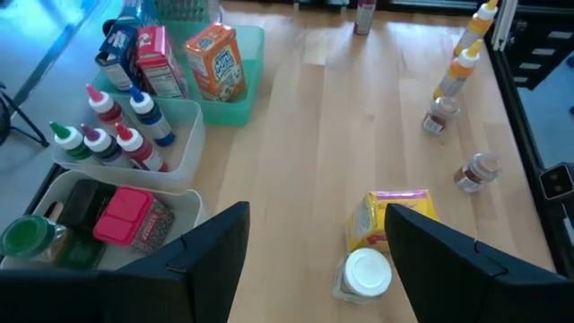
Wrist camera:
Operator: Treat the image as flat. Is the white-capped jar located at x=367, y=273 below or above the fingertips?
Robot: below
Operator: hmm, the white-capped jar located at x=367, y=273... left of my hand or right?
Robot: right
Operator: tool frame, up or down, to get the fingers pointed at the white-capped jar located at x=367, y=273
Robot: down
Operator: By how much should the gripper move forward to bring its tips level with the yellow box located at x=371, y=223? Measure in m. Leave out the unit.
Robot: 0.159
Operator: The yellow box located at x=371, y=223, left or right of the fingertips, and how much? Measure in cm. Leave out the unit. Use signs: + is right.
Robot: +7.2
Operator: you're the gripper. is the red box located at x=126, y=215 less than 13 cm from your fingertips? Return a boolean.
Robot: false
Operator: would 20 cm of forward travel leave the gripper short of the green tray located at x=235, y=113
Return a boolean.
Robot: true
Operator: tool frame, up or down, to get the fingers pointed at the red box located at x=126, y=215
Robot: down
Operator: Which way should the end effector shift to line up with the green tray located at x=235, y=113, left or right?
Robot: left
